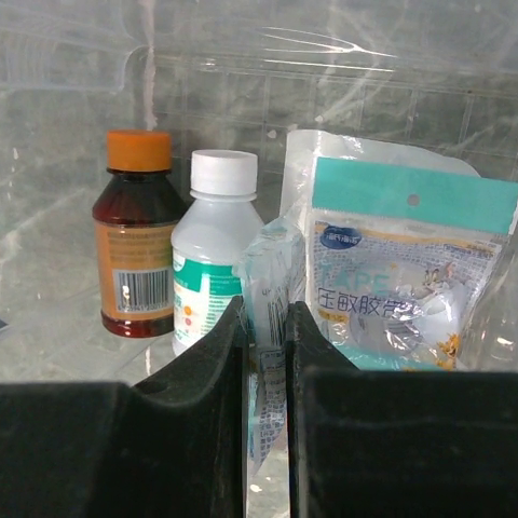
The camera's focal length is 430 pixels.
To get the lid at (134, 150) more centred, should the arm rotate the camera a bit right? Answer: no
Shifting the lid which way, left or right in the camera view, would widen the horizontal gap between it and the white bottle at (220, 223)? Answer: left
